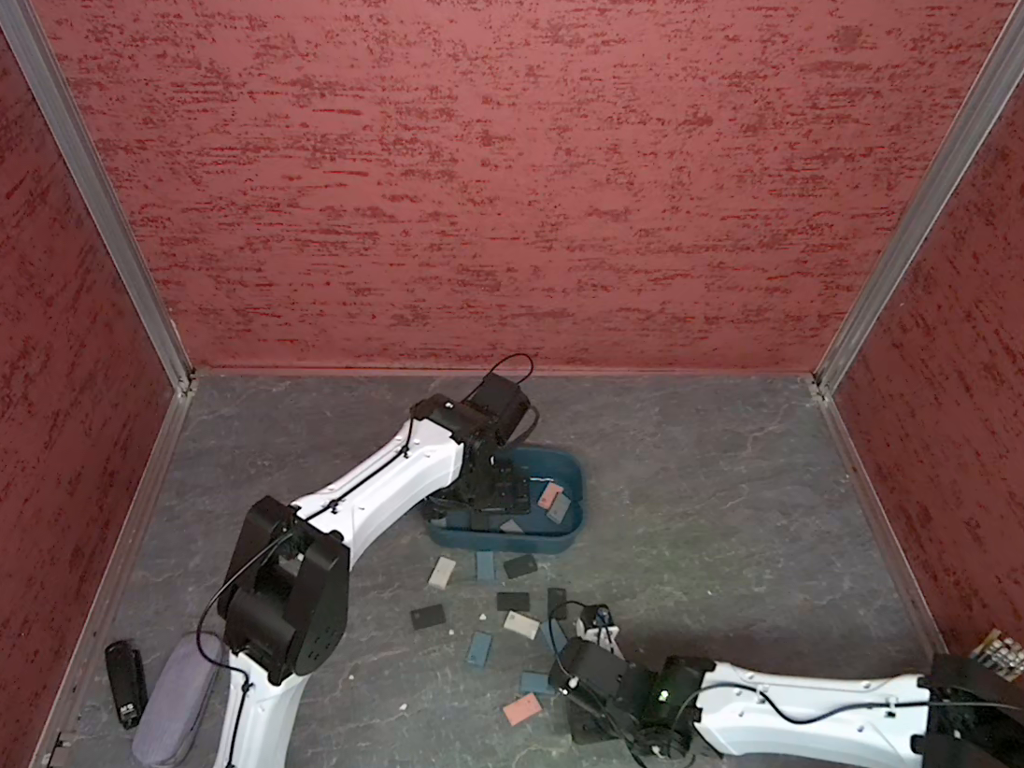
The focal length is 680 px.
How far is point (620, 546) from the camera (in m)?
1.016
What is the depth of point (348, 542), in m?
0.544
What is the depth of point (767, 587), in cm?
97.2
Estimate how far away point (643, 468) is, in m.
1.108
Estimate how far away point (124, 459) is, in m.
1.085
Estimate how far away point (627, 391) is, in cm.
121.6
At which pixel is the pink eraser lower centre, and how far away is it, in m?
(524, 708), 0.856 m
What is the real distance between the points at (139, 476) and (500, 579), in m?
0.643
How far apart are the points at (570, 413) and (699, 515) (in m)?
0.278
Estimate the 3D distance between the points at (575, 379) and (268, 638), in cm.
81.9
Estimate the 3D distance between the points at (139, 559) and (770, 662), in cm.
91.0
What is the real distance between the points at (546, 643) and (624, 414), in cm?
45.1
